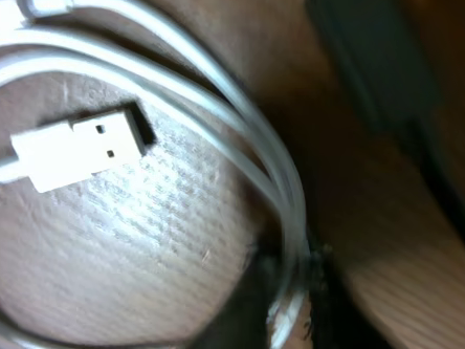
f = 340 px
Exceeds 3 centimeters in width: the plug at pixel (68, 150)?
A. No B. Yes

A. No

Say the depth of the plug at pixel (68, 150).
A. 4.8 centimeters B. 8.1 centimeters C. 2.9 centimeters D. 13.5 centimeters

B. 8.1 centimeters

